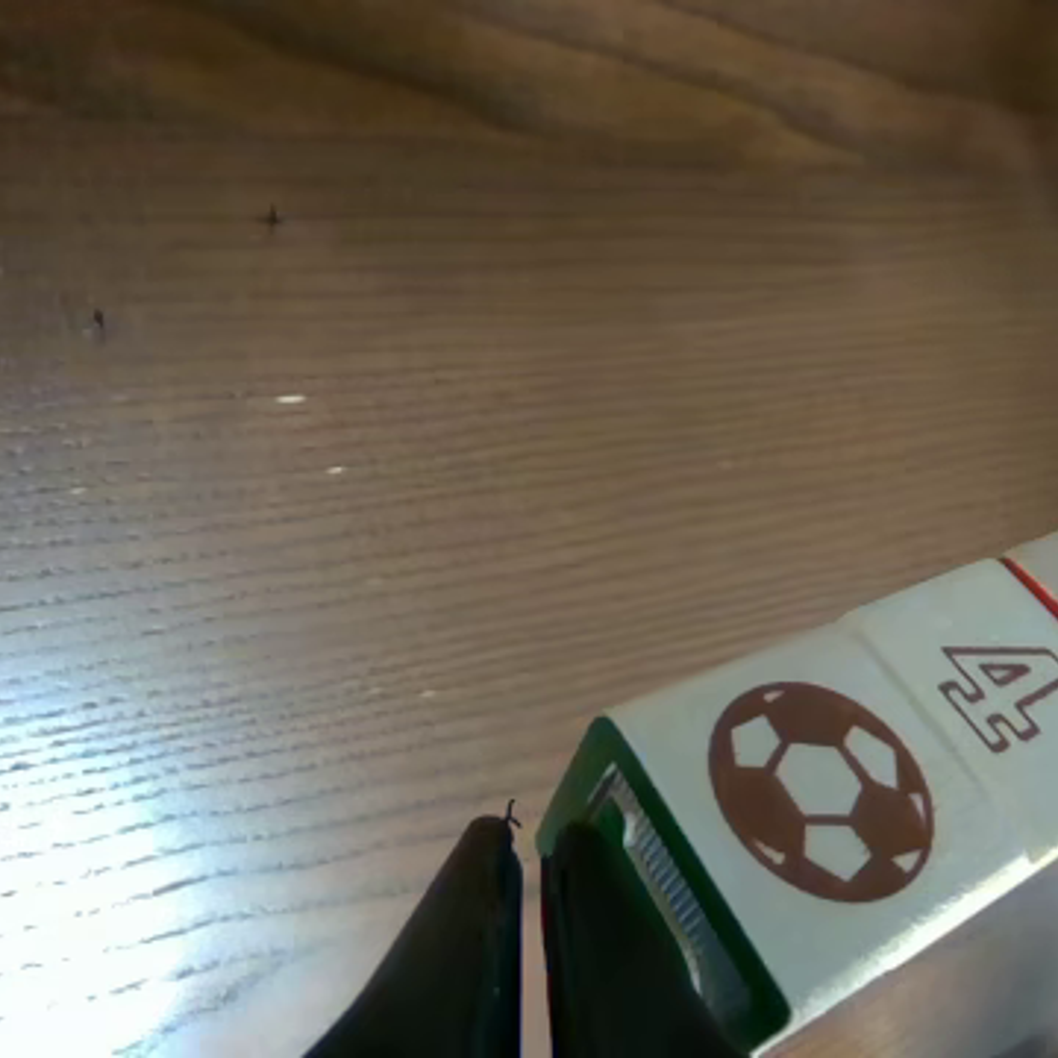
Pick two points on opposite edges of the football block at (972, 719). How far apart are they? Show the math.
Actual span ≈ 3.0 cm
Endpoints: (894, 594), (1056, 853)
Apparent span = √((1056 − 894)² + (853 − 594)²) = 305 px
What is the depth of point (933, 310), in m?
0.285
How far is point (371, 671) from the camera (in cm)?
21.8
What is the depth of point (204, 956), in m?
0.212
